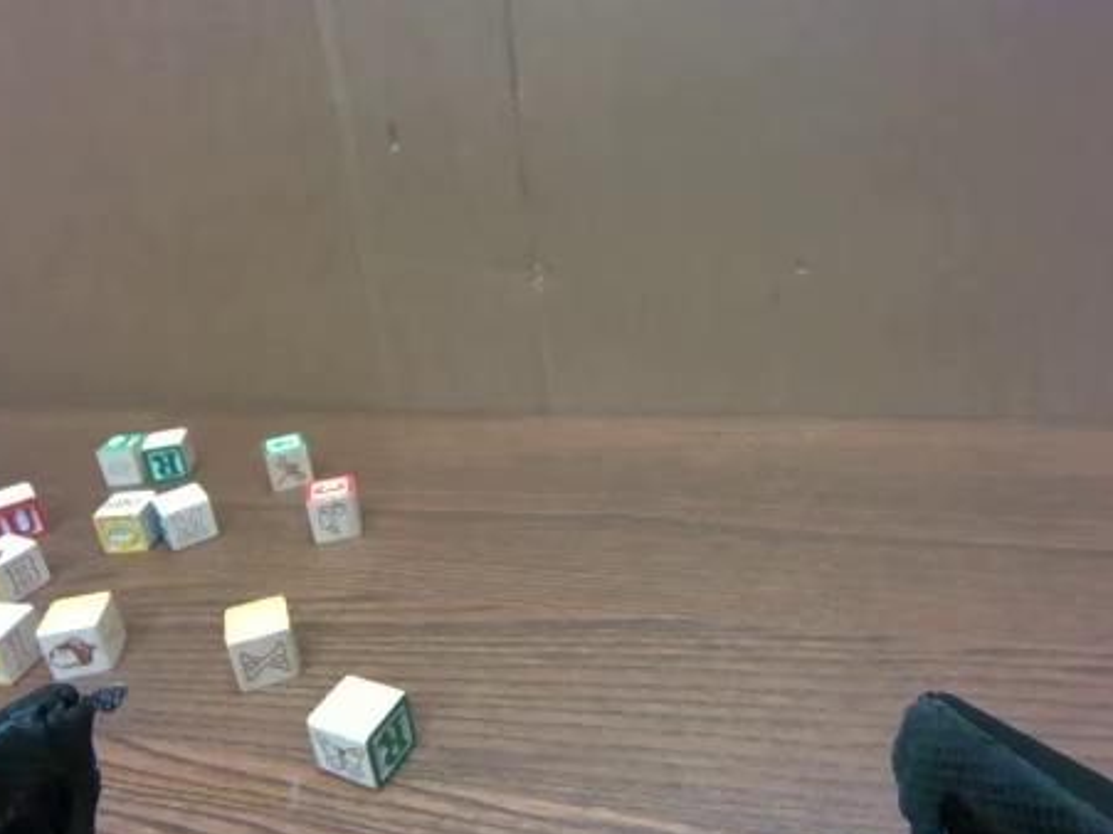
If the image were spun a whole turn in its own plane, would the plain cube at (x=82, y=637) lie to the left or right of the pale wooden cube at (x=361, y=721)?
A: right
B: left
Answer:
B
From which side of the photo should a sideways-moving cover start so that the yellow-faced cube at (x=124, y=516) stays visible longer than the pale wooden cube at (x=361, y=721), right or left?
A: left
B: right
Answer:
B
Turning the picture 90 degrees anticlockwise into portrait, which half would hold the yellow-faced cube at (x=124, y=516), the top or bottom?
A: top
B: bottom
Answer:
B
